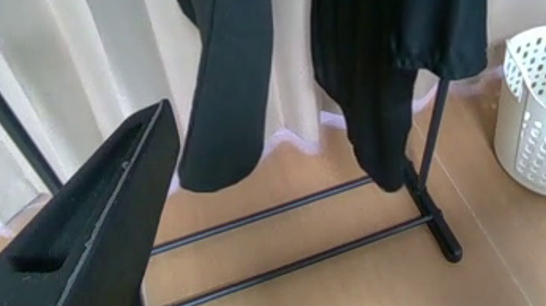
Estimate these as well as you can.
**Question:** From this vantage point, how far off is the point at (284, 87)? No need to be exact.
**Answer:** It's roughly 127 centimeters from the lens.

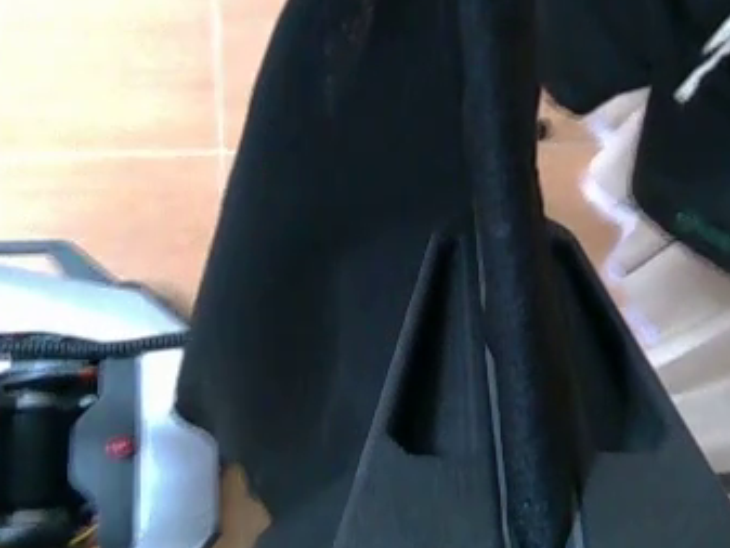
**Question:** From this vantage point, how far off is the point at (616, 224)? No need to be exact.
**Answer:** It's roughly 136 centimeters from the lens.

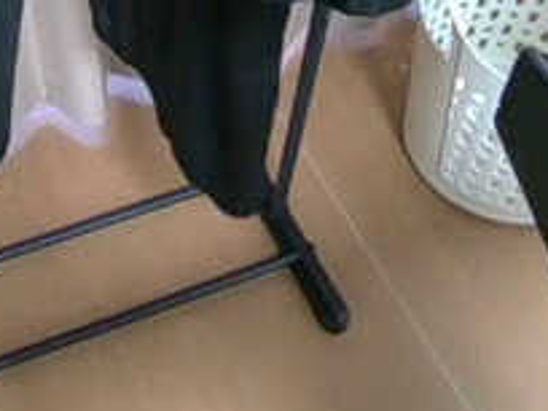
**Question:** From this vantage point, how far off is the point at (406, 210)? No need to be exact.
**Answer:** It's roughly 144 centimeters from the lens.

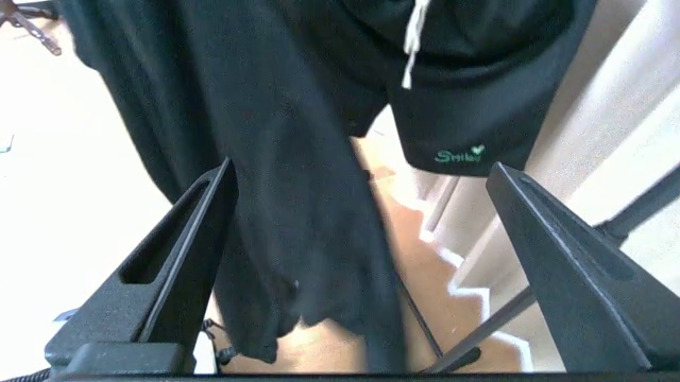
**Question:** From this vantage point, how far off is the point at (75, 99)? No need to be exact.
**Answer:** It's roughly 153 centimeters from the lens.

